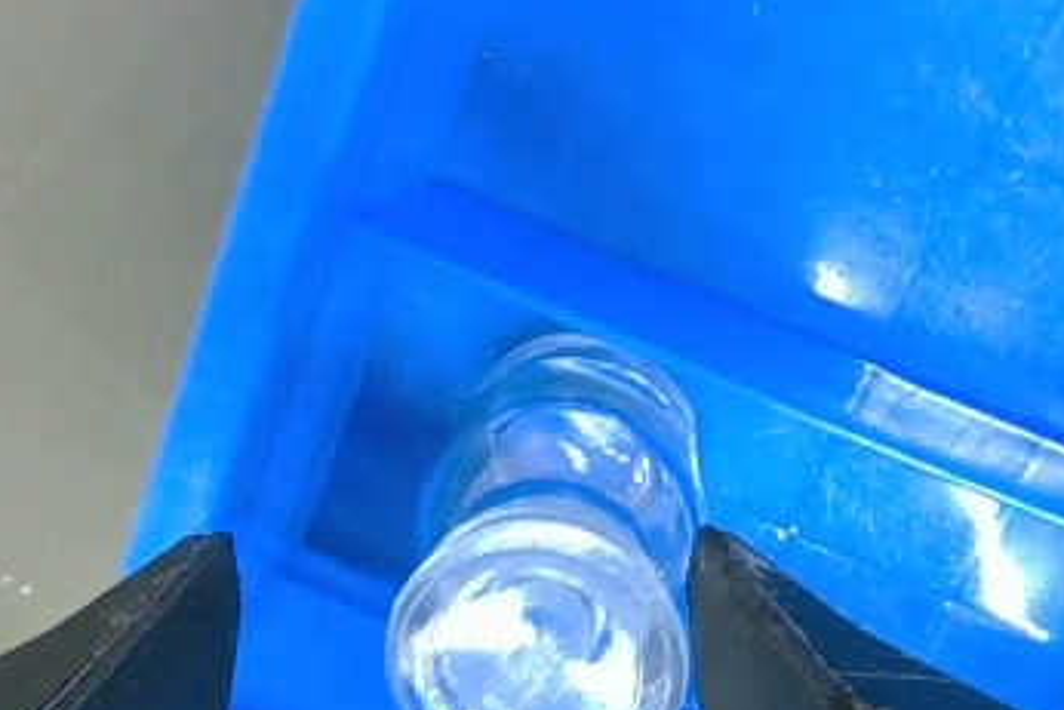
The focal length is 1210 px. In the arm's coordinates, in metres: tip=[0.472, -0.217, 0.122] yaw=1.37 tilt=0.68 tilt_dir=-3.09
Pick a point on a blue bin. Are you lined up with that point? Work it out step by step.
Blue bin: at (902, 53)
Spot straight below the gripper: (457, 565)
Gap right in the image ≈ 0.060 m
Gap up in the image ≈ 0.066 m
Image right, in the arm's axes = (cos(yaw), sin(yaw)) = (cos(1.37), sin(1.37)) = (0.199, 0.980)
Image up, in the arm's axes = (-sin(yaw), cos(yaw)) = (-0.980, 0.199)
Move = gap right * image right + gap up * image up = 0.060 * (0.199, 0.980) + 0.066 * (-0.980, 0.199) = (-0.053, 0.072) m
New position = tip + move = (0.472, -0.217) + (-0.053, 0.072) = (0.419, -0.145) m
Length of the move = sqrt((-0.053)^2 + 0.072^2) = 0.089 m
Lined up (within 0.02 m)? 0.089 >= 0.02, so no
